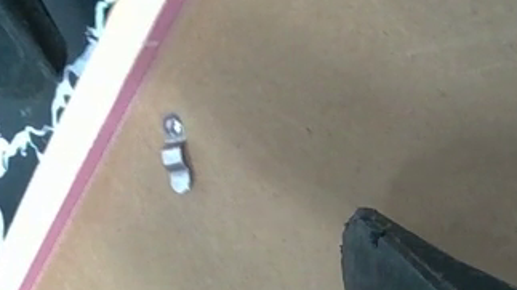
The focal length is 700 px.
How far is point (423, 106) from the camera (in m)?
0.150
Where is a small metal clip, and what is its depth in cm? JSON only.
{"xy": [175, 132], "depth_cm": 20.2}
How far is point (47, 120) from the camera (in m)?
0.254
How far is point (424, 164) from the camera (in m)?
0.153
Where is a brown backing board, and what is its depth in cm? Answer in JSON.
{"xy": [509, 44], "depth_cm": 13.6}
